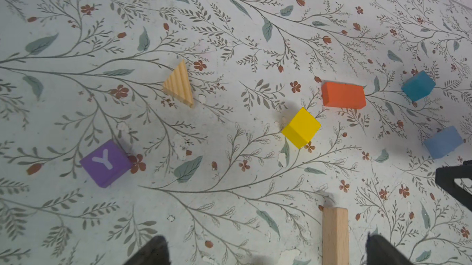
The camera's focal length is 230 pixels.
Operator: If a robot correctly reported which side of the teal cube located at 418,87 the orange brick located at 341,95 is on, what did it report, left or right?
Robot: Left.
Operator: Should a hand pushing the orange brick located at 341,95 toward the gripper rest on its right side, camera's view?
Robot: Yes.
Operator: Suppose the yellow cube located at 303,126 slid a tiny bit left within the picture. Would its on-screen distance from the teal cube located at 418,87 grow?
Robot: Yes.
